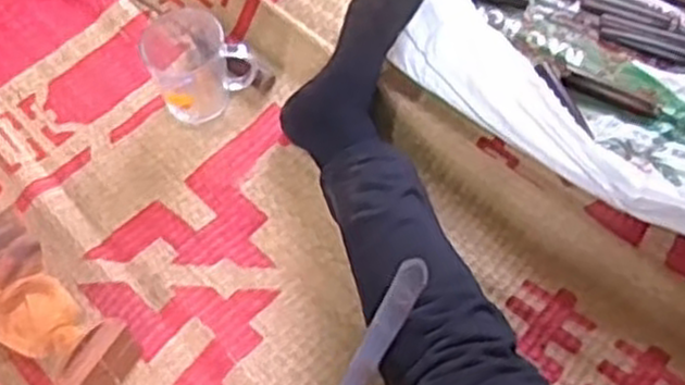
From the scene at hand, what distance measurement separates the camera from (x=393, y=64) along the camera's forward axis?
91.1 cm

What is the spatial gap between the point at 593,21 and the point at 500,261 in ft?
1.030

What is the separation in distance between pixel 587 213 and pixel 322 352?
11.72 inches

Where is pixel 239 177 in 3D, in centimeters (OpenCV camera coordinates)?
(-10.8, -1.6, 86.4)

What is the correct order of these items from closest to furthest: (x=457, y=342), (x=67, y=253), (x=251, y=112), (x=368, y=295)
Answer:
(x=457, y=342)
(x=368, y=295)
(x=67, y=253)
(x=251, y=112)

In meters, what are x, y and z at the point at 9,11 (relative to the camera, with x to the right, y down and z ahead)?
(-0.403, -0.219, 0.968)

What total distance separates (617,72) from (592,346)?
30.7 centimetres

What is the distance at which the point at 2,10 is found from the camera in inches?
38.09

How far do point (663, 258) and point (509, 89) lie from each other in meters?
0.212

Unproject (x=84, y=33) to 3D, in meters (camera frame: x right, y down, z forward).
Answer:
(-0.305, -0.188, 0.951)

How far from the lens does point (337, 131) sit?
31.74 inches

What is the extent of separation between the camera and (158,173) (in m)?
0.865

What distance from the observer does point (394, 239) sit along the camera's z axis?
0.727 m

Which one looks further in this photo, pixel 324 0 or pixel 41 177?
pixel 324 0

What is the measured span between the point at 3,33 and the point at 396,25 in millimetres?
472

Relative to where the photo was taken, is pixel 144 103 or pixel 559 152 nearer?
pixel 559 152

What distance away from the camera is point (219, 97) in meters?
0.902

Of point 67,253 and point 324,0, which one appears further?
point 324,0

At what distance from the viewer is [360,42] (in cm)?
81.6

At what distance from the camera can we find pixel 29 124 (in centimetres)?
89.3

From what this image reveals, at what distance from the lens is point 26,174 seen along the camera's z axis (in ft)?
2.812

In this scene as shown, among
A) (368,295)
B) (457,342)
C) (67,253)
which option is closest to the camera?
(457,342)

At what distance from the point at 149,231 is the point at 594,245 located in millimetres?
429
